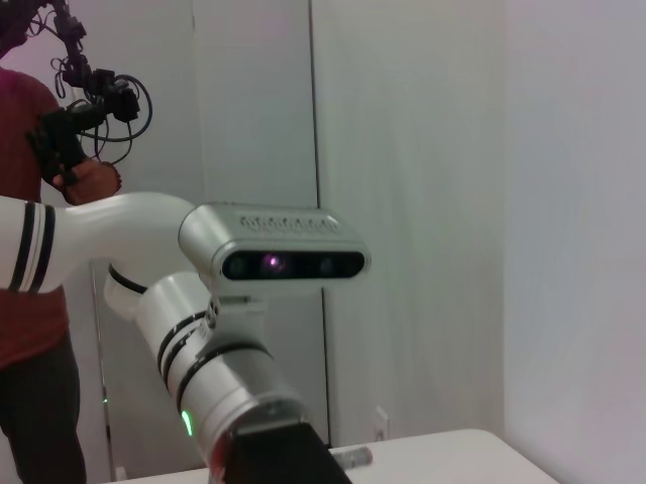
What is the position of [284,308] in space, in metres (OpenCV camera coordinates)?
(-0.148, 0.209, 1.983)

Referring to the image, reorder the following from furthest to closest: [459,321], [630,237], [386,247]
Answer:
[386,247] > [459,321] > [630,237]

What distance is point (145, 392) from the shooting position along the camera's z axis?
1.825 metres

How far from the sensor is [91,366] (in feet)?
5.841

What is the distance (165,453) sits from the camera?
1.866 metres

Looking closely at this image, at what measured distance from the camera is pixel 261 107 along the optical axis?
185.2 cm

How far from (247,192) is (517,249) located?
125.8cm

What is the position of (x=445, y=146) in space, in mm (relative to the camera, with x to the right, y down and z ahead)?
(231, -194, 1219)

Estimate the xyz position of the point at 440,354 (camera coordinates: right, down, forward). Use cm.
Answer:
(23.4, 23.4, 129.4)

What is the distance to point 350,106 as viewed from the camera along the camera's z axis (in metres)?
1.662

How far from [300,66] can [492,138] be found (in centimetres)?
93.6

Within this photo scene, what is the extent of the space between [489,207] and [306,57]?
978 mm

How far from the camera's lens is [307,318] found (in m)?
1.999

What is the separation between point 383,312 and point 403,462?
0.856m

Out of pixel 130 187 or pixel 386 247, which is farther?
pixel 130 187

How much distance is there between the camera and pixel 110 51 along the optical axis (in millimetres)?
1738

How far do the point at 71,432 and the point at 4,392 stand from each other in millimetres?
162

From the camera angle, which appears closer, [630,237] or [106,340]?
[630,237]

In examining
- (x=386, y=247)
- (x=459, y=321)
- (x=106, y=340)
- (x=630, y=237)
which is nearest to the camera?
(x=630, y=237)

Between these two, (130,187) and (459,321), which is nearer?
(459,321)

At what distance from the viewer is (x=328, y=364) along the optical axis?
6.656 ft

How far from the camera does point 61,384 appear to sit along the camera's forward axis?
1258mm

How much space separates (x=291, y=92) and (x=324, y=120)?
13.3cm
